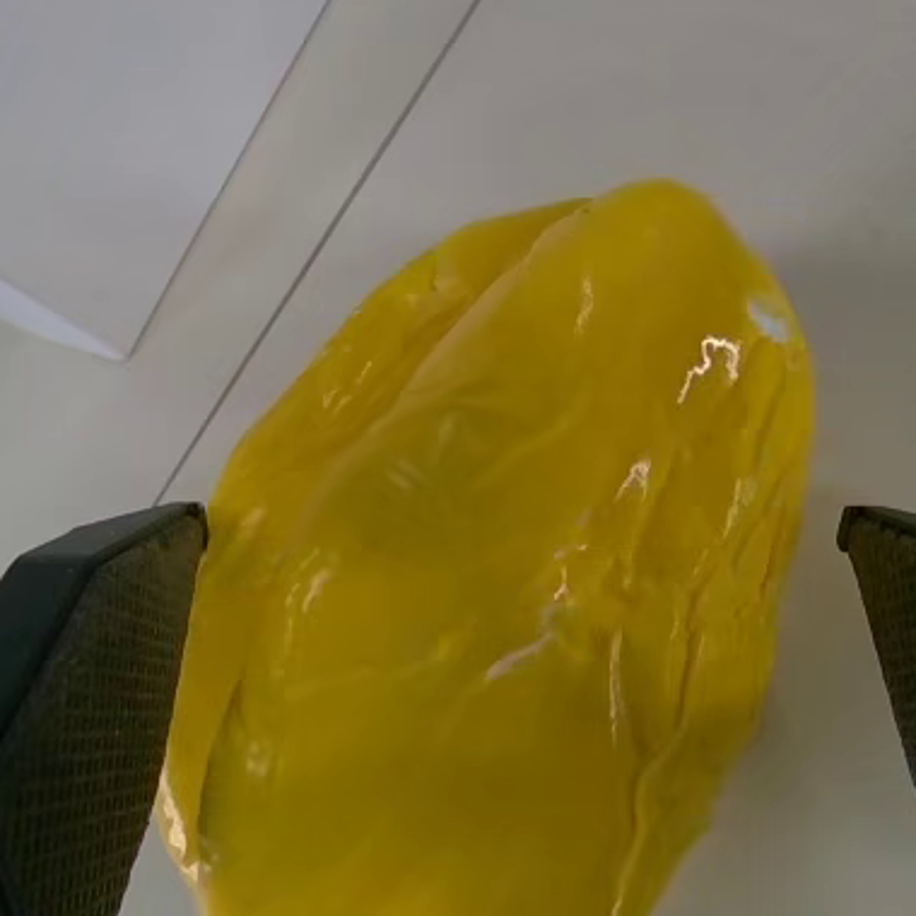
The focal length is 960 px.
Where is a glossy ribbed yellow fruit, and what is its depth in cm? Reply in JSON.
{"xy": [497, 615], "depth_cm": 8.5}
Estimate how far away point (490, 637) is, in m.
0.09
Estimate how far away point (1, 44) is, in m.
0.17
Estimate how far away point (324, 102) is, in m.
0.21
